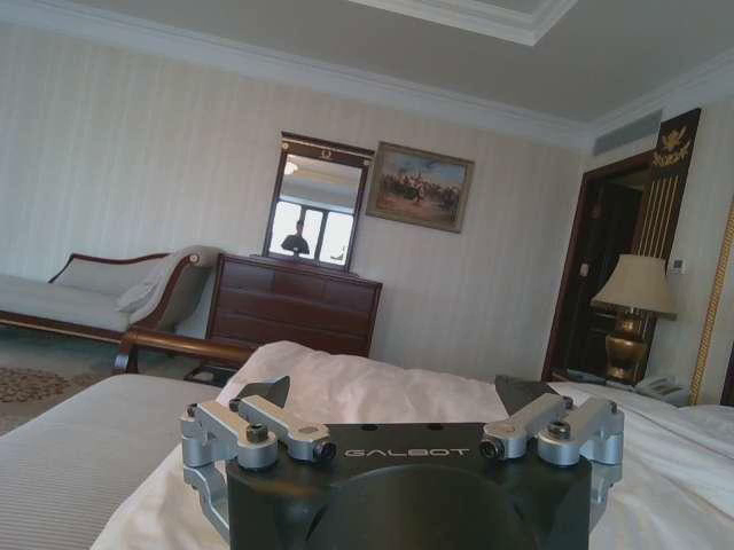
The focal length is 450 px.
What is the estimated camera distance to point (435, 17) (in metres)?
2.66

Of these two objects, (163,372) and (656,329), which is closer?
(656,329)

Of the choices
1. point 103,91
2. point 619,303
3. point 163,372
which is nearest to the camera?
point 619,303

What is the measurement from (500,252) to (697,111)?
5.293 feet

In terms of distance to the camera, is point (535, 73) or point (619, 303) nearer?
point (619, 303)

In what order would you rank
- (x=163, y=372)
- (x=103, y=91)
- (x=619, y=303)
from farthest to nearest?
1. (x=103, y=91)
2. (x=163, y=372)
3. (x=619, y=303)

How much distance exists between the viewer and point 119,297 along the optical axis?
3009 mm

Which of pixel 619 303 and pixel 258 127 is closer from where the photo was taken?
pixel 619 303

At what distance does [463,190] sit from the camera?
12.262 feet

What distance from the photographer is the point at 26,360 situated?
8.924 ft

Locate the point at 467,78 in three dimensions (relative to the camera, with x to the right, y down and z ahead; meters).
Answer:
(0.726, -1.510, 3.349)

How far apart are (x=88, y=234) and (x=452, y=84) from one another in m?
3.03

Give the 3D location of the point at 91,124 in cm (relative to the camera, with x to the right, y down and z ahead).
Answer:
(-212.3, -119.9, 341.9)

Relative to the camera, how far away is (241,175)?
355.5 centimetres

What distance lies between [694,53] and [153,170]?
144.48 inches

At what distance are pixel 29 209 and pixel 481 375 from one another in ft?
12.45

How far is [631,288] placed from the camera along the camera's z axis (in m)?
2.46

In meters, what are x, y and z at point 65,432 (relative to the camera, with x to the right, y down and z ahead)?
(-0.725, 0.361, 1.070)

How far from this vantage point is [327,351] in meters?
3.20

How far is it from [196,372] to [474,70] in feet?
9.43

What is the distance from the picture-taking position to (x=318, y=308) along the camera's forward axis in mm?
3186

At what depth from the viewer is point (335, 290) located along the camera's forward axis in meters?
3.19

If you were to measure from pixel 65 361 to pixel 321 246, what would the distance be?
190.4 cm
